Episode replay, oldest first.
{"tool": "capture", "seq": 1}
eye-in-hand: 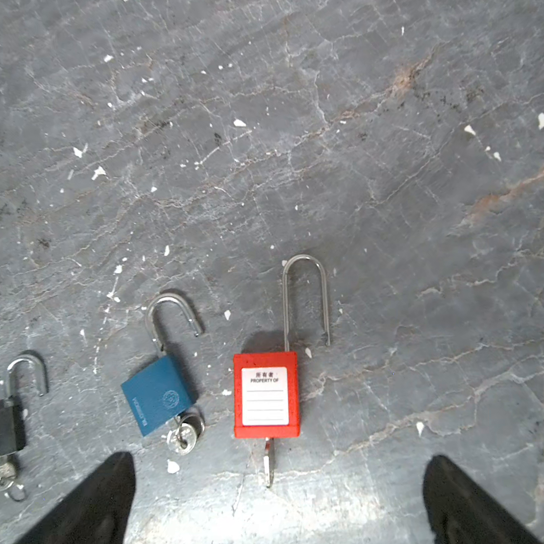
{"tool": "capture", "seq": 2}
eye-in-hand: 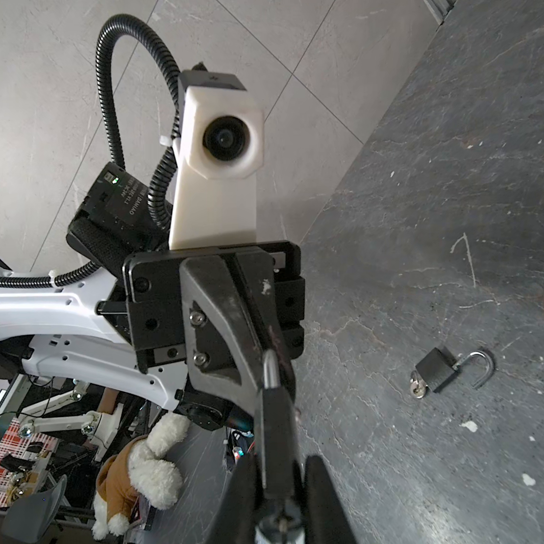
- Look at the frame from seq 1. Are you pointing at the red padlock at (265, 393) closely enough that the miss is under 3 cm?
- no
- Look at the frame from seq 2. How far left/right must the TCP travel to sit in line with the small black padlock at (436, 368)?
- right by 15.4 cm
